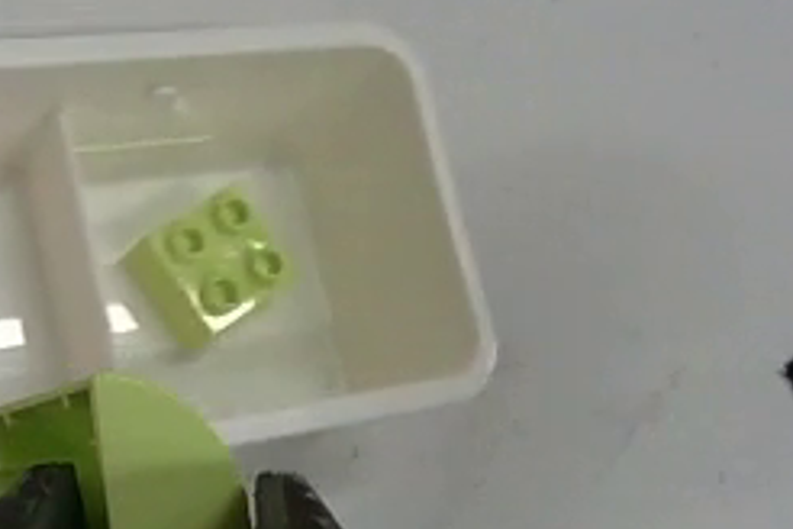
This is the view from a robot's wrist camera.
If you swept your gaze across the photo from one side edge to the other, which edge, left or right, should you start from to reach the yellow-green block at pixel <211, 269> as early as possible?
A: right B: left
B
Because of the yellow-green block at pixel <211, 269>, which side of the frame is the safe lane, right or left?
A: right B: left
A
